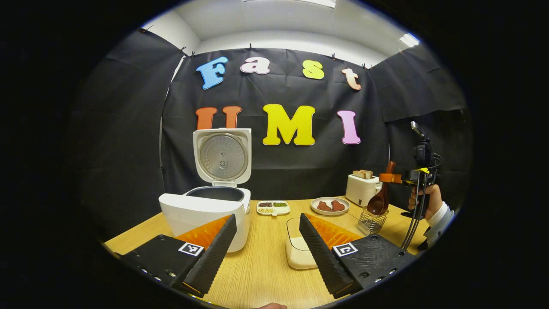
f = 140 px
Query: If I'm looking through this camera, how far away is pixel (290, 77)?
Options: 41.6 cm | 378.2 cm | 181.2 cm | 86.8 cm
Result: 86.8 cm
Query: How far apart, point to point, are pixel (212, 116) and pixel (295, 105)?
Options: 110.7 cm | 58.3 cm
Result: 58.3 cm
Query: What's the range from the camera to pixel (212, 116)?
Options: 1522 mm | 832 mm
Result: 832 mm
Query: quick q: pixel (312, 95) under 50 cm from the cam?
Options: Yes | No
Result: No
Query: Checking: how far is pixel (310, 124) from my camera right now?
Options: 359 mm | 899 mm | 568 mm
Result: 899 mm
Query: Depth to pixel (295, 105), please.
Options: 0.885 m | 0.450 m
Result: 0.885 m
